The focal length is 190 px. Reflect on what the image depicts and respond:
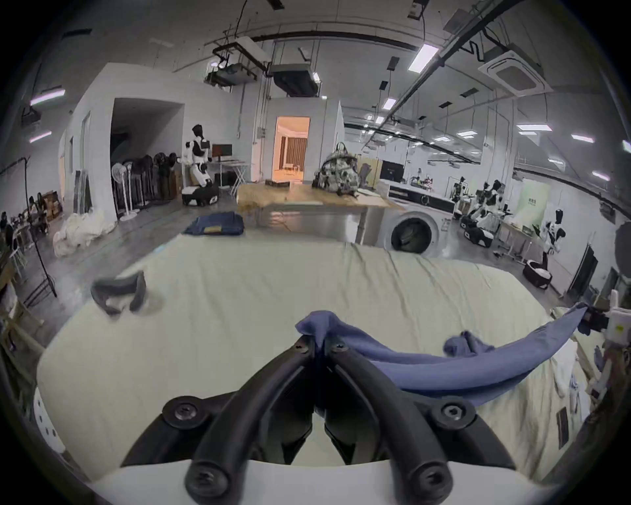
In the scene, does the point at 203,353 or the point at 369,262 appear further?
the point at 369,262

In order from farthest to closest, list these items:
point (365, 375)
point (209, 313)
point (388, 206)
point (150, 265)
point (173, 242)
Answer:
1. point (388, 206)
2. point (173, 242)
3. point (150, 265)
4. point (209, 313)
5. point (365, 375)

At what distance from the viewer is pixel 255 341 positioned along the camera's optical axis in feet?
1.142

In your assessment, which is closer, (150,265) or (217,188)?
(150,265)

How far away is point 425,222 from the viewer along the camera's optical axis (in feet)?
4.211

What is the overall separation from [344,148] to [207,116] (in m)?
5.009

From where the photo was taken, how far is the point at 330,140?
533.1 cm

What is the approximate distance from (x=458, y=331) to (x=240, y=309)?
0.611m

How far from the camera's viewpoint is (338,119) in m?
5.371

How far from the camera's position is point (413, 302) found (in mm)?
523

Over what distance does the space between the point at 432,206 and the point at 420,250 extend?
39.2 cm

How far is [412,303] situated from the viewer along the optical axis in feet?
1.714

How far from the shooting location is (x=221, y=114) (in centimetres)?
405.7

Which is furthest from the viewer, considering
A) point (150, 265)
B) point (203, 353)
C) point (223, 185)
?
point (223, 185)

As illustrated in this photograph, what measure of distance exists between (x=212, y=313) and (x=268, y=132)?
260.63 inches

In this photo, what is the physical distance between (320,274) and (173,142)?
16.802 ft

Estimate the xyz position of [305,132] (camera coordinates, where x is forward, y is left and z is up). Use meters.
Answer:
(5.472, 0.335, 4.045)

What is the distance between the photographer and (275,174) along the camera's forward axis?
6.139 meters

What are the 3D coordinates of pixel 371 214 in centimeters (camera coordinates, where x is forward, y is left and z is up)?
(133.3, -41.7, 28.7)

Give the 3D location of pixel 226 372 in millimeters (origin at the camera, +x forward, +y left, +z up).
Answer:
(272, 163, -218)

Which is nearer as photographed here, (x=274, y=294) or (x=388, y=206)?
(x=274, y=294)

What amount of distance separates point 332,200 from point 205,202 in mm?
3016

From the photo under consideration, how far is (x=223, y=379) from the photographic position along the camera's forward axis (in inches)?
10.19
